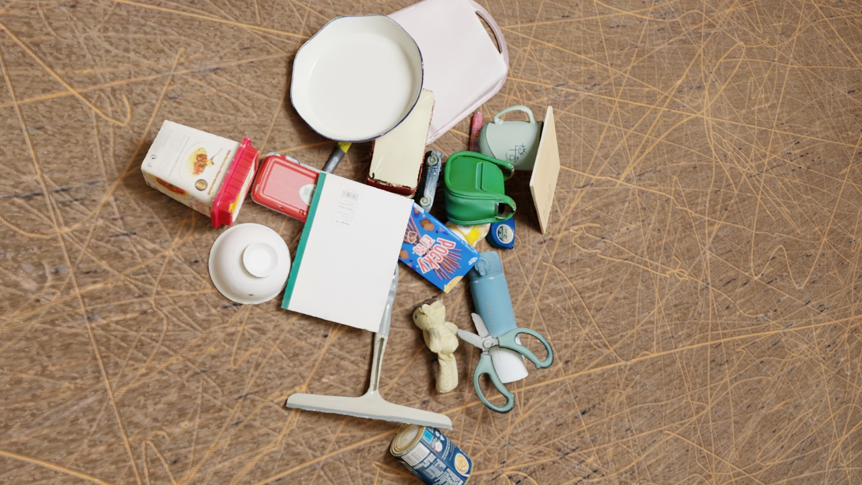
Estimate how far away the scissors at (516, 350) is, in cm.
99.6
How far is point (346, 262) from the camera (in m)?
0.911
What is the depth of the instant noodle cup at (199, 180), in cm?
83.0
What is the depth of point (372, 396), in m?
0.935
